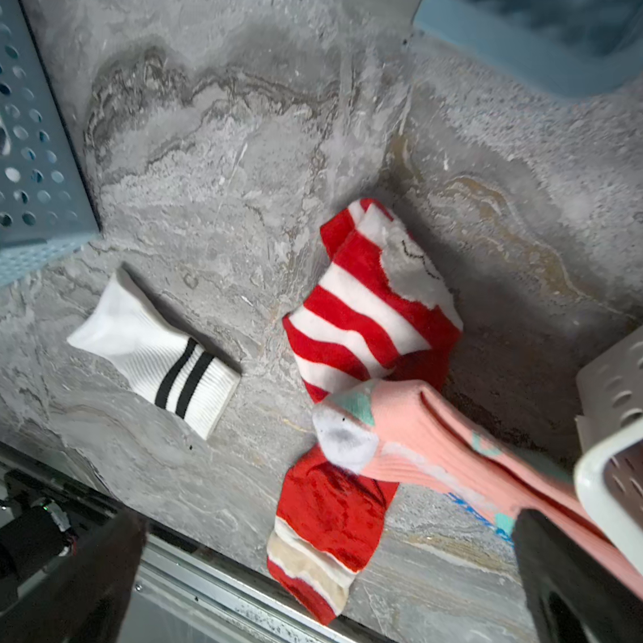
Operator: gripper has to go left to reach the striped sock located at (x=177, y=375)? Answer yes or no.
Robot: Yes.
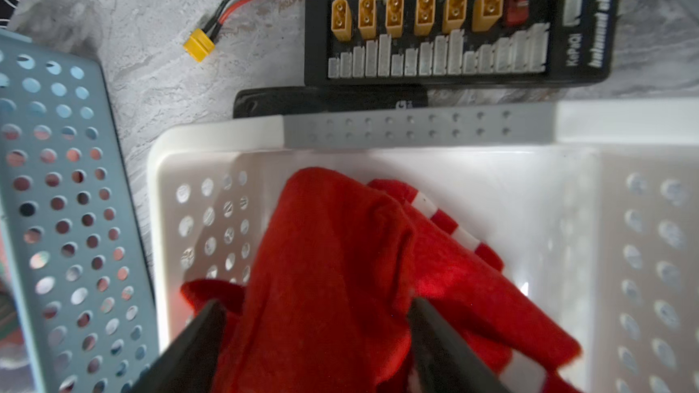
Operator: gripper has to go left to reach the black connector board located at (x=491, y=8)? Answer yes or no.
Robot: No.
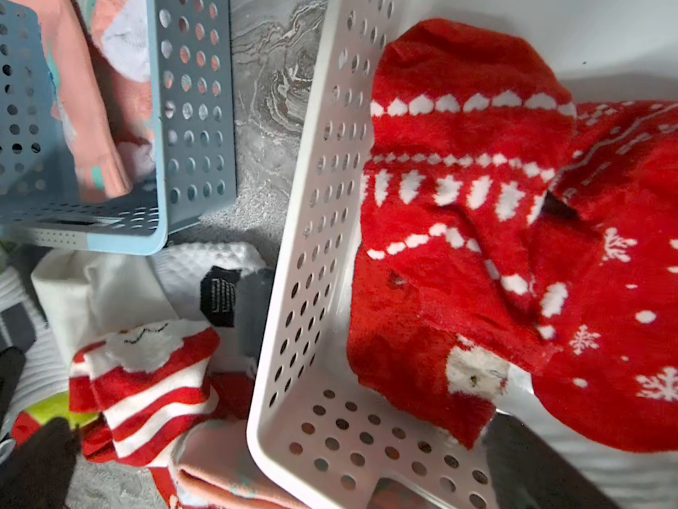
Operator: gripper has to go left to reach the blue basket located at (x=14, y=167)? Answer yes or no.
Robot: Yes.
